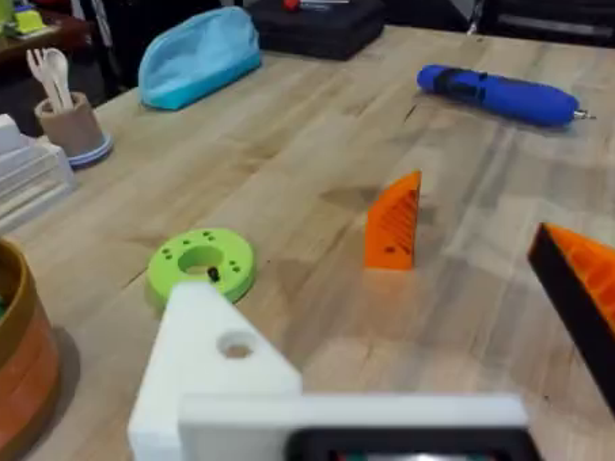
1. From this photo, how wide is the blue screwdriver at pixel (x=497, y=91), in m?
0.043 metres.
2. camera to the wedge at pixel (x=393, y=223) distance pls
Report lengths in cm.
39.0 centimetres.
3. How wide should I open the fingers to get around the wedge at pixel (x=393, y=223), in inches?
1.5 inches.
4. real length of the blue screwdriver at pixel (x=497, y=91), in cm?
20.9 centimetres.
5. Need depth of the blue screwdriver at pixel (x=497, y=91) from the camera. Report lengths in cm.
60.2 centimetres.
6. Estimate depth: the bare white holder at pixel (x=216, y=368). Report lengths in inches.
4.0 inches.
